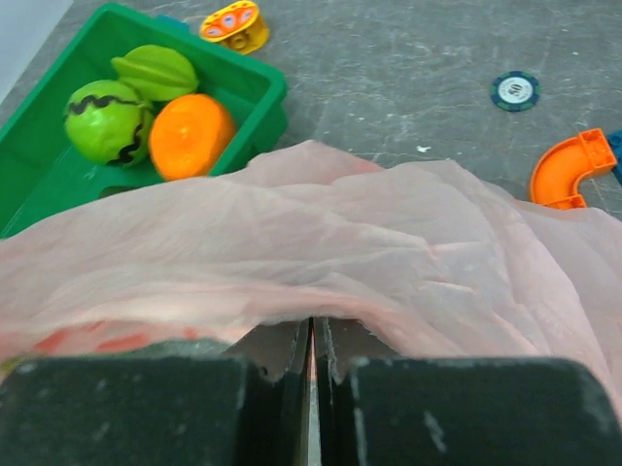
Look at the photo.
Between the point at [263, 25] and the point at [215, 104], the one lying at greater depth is the point at [263, 25].
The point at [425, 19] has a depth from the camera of 0.40 meters.
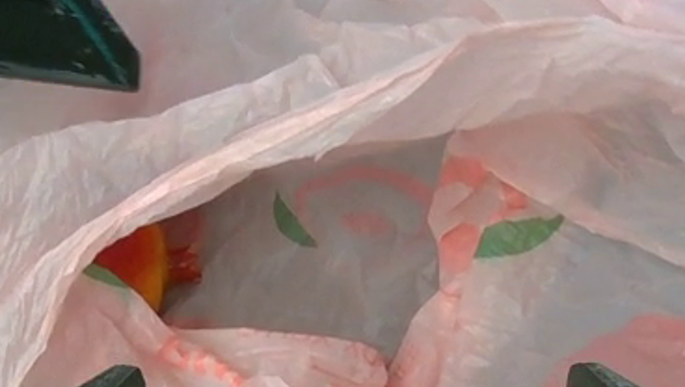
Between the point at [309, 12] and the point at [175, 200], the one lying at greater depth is the point at [309, 12].
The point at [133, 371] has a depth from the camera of 0.14 meters.
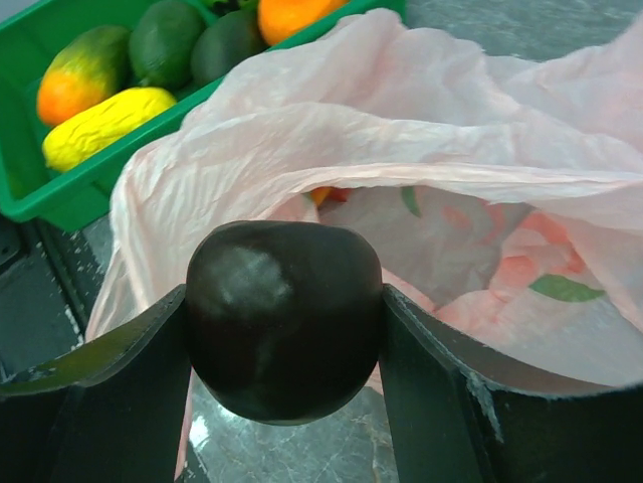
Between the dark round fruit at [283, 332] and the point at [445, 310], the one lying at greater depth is the point at [445, 310].
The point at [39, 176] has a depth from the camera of 0.36 meters.
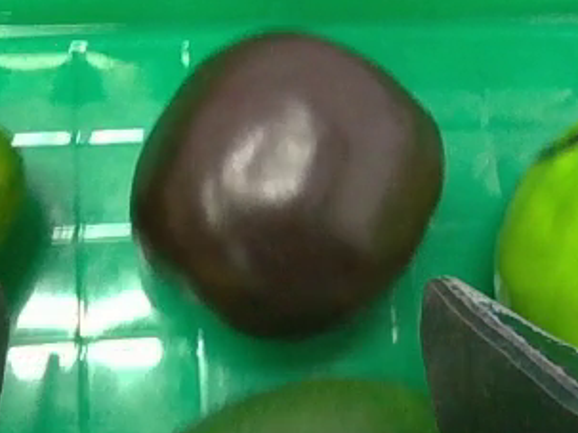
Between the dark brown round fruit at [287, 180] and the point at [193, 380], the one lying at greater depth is the point at [193, 380].
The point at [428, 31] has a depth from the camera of 0.23 meters.
